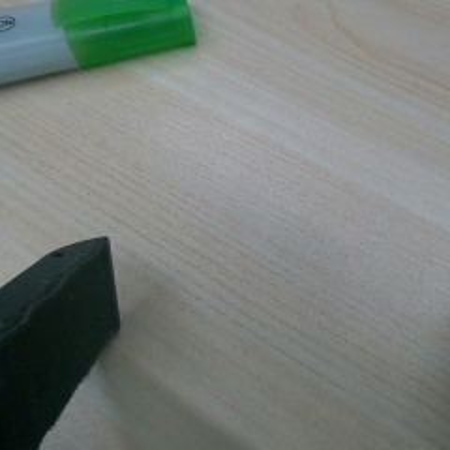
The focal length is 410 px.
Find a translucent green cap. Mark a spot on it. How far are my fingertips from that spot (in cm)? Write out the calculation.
Where the fingertips would meet: pixel (309, 248), depth ≈ 11.2 cm
Translucent green cap: pixel (119, 30), depth ≈ 12.9 cm
Ahead = object depth − fingertip depth = 12.9 − 11.2 = 1.7 cm
Right of the fingertips ≈ -5.9 cm
Down from the fingertips ≈ -6.8 cm
Distance = √(ahead² + right² + down²) = √(1.7² + (-5.9)² + (-6.8)²) = 9.2 cm
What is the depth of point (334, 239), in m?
0.108
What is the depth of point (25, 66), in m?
0.127
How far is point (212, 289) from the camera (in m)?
0.102
